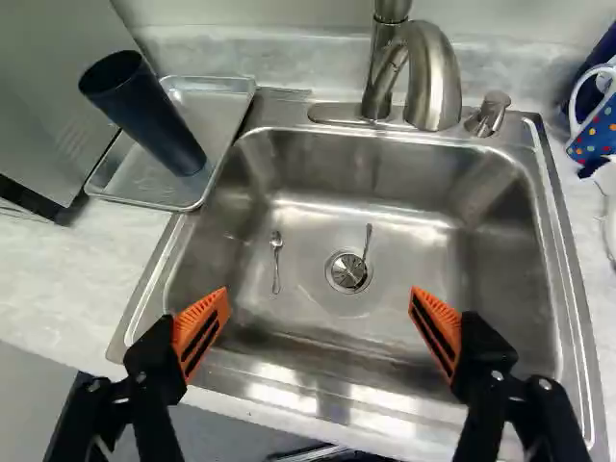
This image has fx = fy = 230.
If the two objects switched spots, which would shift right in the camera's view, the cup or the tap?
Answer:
the cup
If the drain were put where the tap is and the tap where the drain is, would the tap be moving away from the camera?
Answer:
yes
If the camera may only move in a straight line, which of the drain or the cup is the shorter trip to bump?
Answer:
the cup
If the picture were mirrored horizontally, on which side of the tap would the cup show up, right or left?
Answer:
right
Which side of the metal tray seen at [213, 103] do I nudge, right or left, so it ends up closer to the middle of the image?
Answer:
left
